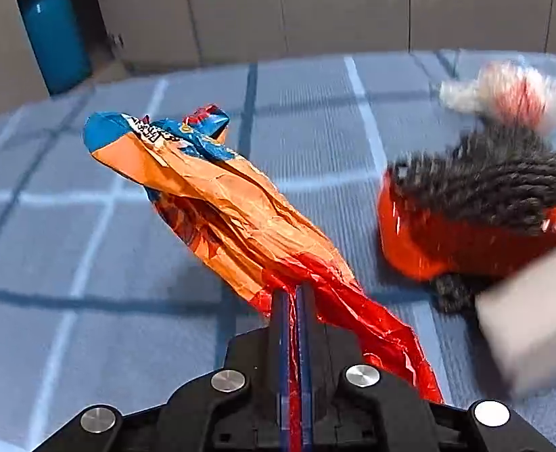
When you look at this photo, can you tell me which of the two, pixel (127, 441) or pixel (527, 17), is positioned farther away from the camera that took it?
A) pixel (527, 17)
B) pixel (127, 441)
A
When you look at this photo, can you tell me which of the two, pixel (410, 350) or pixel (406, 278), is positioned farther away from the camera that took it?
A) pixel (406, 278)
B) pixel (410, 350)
A
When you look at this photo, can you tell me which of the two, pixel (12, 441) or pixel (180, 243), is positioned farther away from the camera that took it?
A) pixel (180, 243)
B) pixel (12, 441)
A
